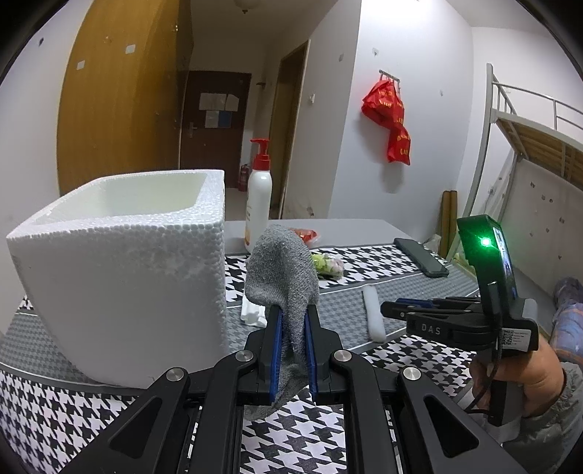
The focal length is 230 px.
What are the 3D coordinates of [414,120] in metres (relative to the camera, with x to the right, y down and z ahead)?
(0.957, -0.936, 1.420)

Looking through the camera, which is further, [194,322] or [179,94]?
[179,94]

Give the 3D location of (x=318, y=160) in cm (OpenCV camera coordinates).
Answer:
(19.7, -57.2, 161.7)

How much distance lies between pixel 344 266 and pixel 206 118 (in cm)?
367.0

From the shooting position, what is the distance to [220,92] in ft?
9.83

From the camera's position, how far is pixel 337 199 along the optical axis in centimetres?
149.6

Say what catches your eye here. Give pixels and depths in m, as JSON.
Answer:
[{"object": "open foam box", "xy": [121, 276], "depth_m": 0.096}, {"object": "grey sock", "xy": [281, 276], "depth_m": 0.117}]

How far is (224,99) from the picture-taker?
3074 millimetres

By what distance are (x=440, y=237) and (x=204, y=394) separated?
8.103 ft

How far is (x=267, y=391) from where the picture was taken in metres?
0.06

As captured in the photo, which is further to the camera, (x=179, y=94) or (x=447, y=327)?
(x=179, y=94)

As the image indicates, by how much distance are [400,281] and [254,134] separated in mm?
3604

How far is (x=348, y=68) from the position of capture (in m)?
1.15

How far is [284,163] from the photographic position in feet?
8.56

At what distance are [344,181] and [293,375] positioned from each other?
1.46 m

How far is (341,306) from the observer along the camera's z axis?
30.3 centimetres

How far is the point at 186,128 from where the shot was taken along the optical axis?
10.052 ft

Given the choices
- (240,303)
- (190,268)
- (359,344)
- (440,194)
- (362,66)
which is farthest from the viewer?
(440,194)
